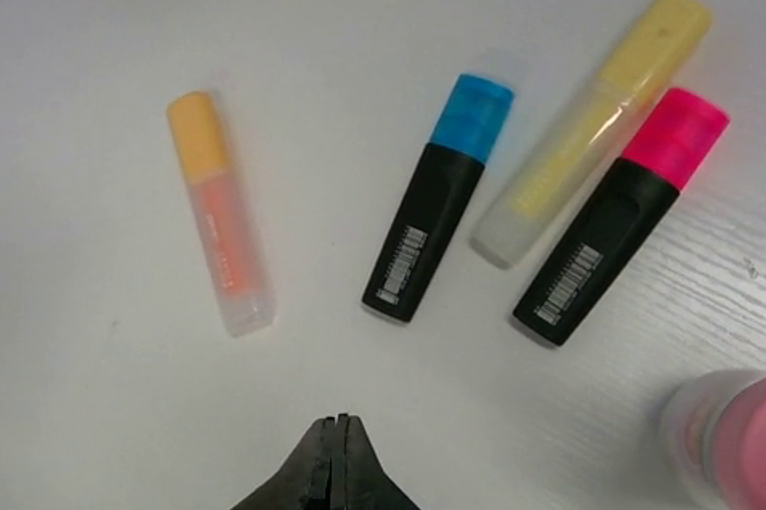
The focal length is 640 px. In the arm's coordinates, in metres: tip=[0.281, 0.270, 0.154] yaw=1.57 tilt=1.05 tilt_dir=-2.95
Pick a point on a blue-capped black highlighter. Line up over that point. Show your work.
Blue-capped black highlighter: pixel (455, 156)
Where the gripper would land: (445, 435)
Gap right in the image ~ 0.012 m
Gap up in the image ~ 0.112 m
Image right, in the arm's axes = (cos(yaw), sin(yaw)) = (cos(1.57), sin(1.57)) = (0.001, 1.000)
Image up, in the arm's axes = (-sin(yaw), cos(yaw)) = (-1.000, 0.001)
Move = gap right * image right + gap up * image up = 0.012 * (0.001, 1.000) + 0.112 * (-1.000, 0.001) = (-0.112, 0.012) m
Goal = tip + move = (0.281, 0.270) + (-0.112, 0.012) = (0.169, 0.282) m
Length of the move = sqrt((-0.112)**2 + 0.012**2) = 0.113 m
Lined up to begin with (within 0.02 m)? 0.113 >= 0.02, so no
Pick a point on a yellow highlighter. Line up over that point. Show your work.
Yellow highlighter: pixel (640, 68)
Where the gripper would land: (445, 435)
Gap right in the image ~ 0.084 m
Gap up in the image ~ 0.135 m
Image right, in the arm's axes = (cos(yaw), sin(yaw)) = (cos(1.57), sin(1.57)) = (0.001, 1.000)
Image up, in the arm's axes = (-sin(yaw), cos(yaw)) = (-1.000, 0.001)
Move = gap right * image right + gap up * image up = 0.084 * (0.001, 1.000) + 0.135 * (-1.000, 0.001) = (-0.135, 0.084) m
Goal = tip + move = (0.281, 0.270) + (-0.135, 0.084) = (0.146, 0.354) m
Length of the move = sqrt((-0.135)**2 + 0.084**2) = 0.159 m
Lined up to begin with (within 0.02 m)? 0.159 >= 0.02, so no
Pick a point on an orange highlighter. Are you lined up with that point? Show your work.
Orange highlighter: pixel (205, 161)
Where the gripper would land: (445, 435)
Gap right in the image ~ -0.104 m
Gap up in the image ~ 0.127 m
Image right, in the arm's axes = (cos(yaw), sin(yaw)) = (cos(1.57), sin(1.57)) = (0.001, 1.000)
Image up, in the arm's axes = (-sin(yaw), cos(yaw)) = (-1.000, 0.001)
Move = gap right * image right + gap up * image up = -0.104 * (0.001, 1.000) + 0.127 * (-1.000, 0.001) = (-0.127, -0.104) m
Goal = tip + move = (0.281, 0.270) + (-0.127, -0.104) = (0.154, 0.166) m
Length of the move = sqrt((-0.127)**2 + (-0.104)**2) = 0.164 m
Lined up (within 0.02 m)? 0.164 >= 0.02, so no
